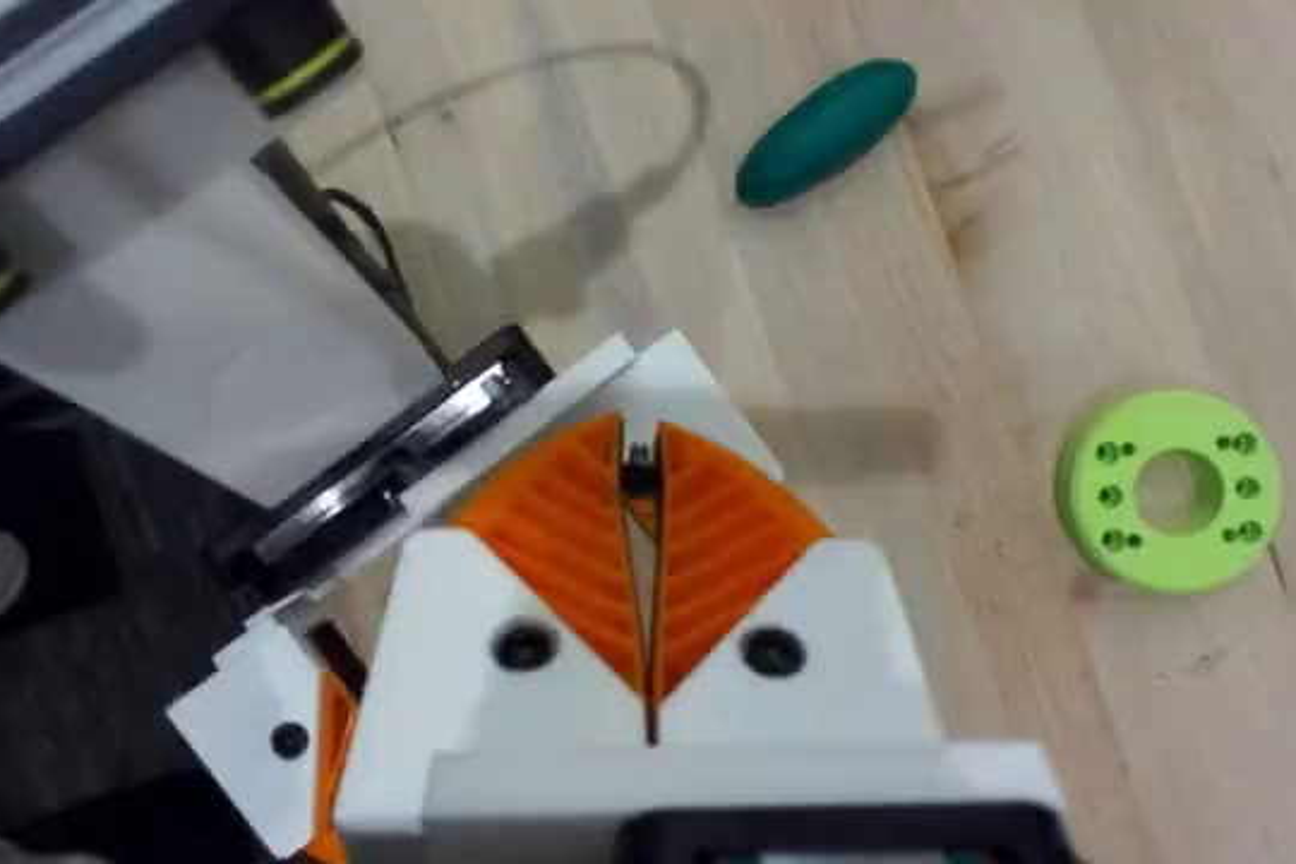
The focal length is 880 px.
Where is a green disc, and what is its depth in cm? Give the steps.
Location: (1182, 560)
Edges: (1059, 493), (1280, 493)
Apparent span = 1280 - 1059 = 221 px
Actual span ~ 9.2 cm
Distance = focal length * actual span / apparent span = 880 * 9.2 / 221 = 36.6 cm
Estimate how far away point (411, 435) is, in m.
0.223
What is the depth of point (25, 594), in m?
1.295
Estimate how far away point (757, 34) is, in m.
0.408
